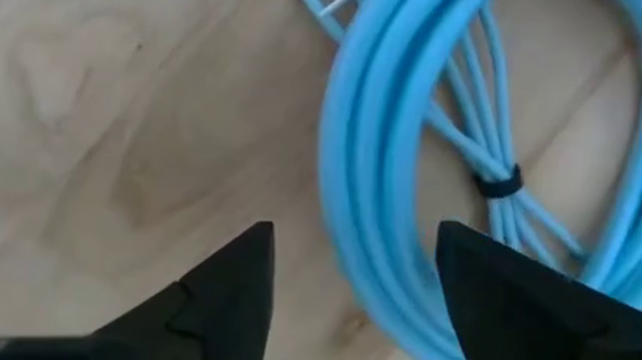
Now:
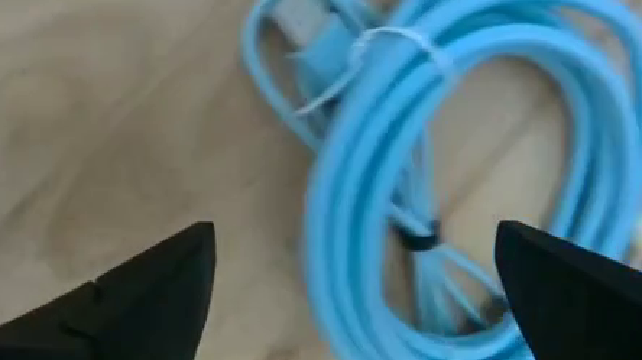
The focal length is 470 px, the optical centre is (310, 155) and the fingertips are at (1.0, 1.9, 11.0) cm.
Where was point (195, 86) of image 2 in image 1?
[252, 23]
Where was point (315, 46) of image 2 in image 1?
out of view
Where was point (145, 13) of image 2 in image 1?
out of view
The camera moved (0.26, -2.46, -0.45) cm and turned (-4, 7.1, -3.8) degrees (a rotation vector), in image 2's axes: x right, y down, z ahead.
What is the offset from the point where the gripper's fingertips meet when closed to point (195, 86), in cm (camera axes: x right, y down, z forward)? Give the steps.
Match in image 1: (252, 23)
Lens distortion: small
With the camera's turn undone = (252, 23) rotated by (4, -7.1, 3.8) degrees = (200, -22)
Parallax in y = -22 - 86 = -108 px
Pixels from centre = -22 - 155 = -177 px
Depth = (focal length · move down - pixels from centre · move ahead) / parallax = (470 · (-2.46) - (-177) · (-0.45)) / (-108) = (-1156.2 - 79.65) / (-108) = -1235.85 / (-108) = 11.4 cm
Right of the camera = (x - centre x) · depth / focal length = (195 - 310) · 11.4 / 470 = -2.8 cm
Down from the camera = (y - centre y) · depth / focal length = (86 - 155) · 11.4 / 470 = -1.7 cm
From the fingertips = (right, down, depth) - fingertips = (-2.8, -1.7, 11.4) - (1.0, 1.9, 11.0) = (-3.8, -3.6, 0.4) cm
Between the fingers? no
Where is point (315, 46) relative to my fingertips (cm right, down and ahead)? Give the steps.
Match in image 1: out of view, so can't triangulate
Depth by eye ≈ 10.9 cm
Right of the camera = (x - centre x) · depth / focal length = (315 - 310) · 10.9 / 470 = 0.1 cm
Down from the camera = (y - centre y) · depth / focal length = (46 - 155) · 10.9 / 470 = -2.5 cm
From the fingertips = (right, down, depth) - fingertips = (0.1, -2.5, 10.9) - (1.0, 1.9, 11.0) = (-0.9, -4.4, -0.1) cm
Between the fingers? no
